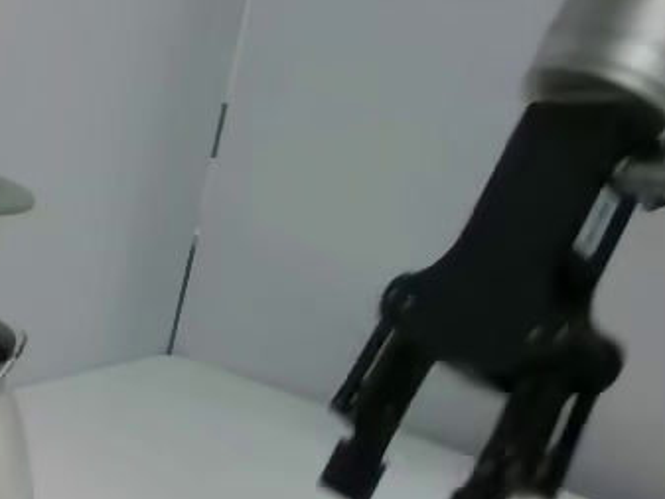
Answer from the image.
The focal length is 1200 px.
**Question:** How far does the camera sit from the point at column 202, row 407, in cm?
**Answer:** about 84.9 cm

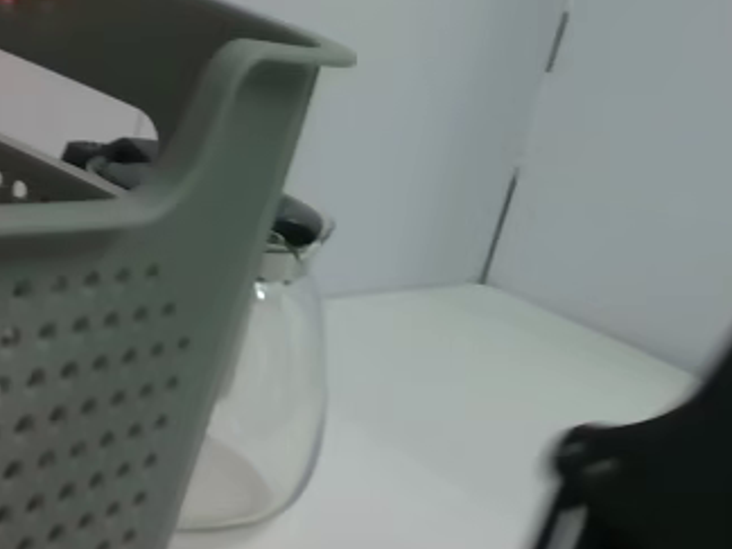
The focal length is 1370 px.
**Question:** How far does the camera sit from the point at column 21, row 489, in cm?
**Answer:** about 29.4 cm

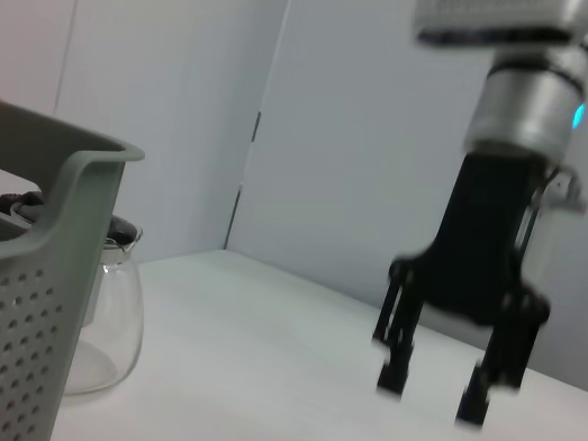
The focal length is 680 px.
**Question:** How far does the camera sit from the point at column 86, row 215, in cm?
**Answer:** about 30.3 cm

